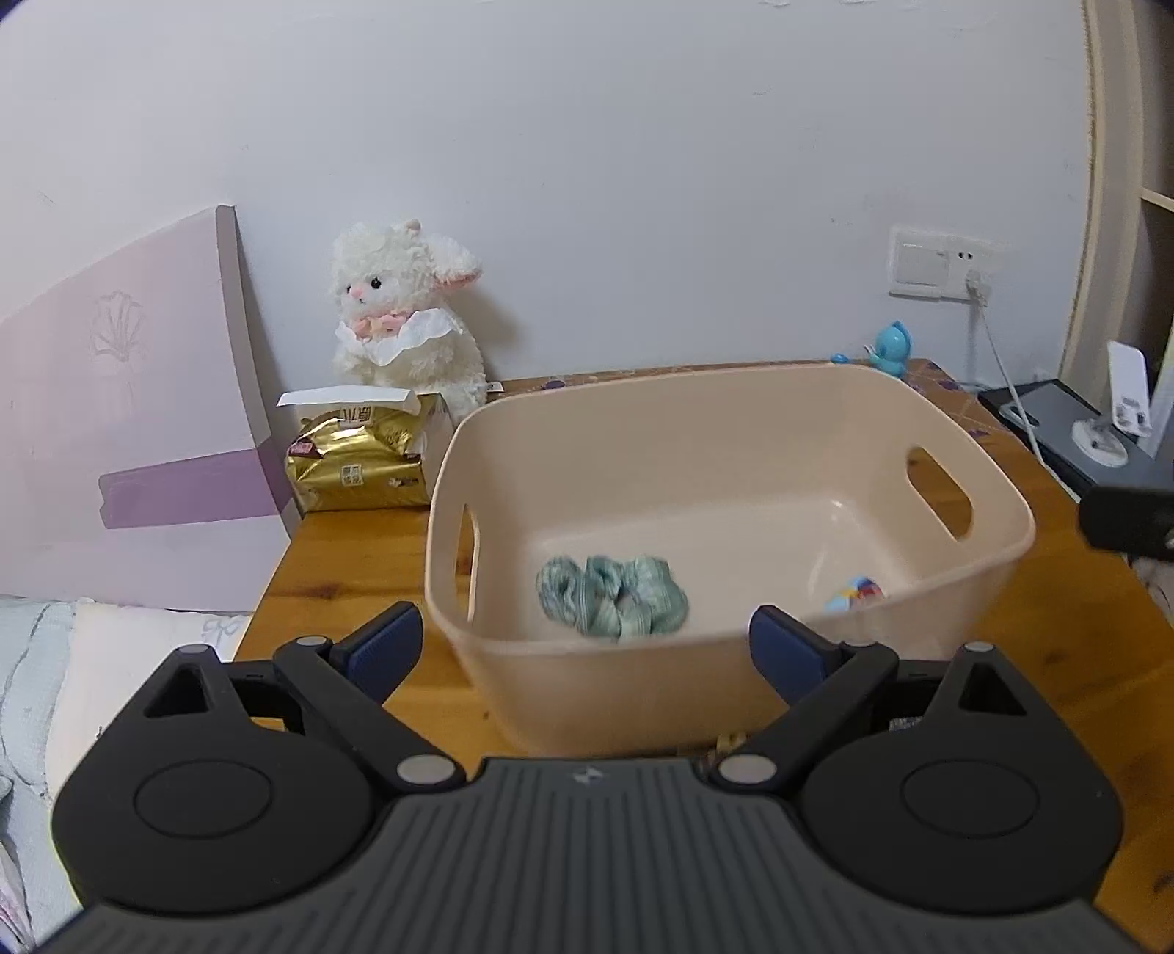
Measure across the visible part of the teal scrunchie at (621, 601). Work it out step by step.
Actual size: about 9.2 cm
Edges: (538, 596), (686, 599)
Size in the image = sqrt((686 - 538)^2 + (599 - 596)^2) = 148 px
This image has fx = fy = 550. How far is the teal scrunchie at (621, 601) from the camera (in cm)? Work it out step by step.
Depth = focal length * actual size / size in the image = 550 * 9.2 / 148 = 34.2 cm
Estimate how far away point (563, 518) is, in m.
0.397
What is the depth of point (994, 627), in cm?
29.0
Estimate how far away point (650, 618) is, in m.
0.319
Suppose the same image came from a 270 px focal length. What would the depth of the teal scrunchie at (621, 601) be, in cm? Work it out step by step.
Depth = focal length * actual size / size in the image = 270 * 9.2 / 148 = 16.8 cm
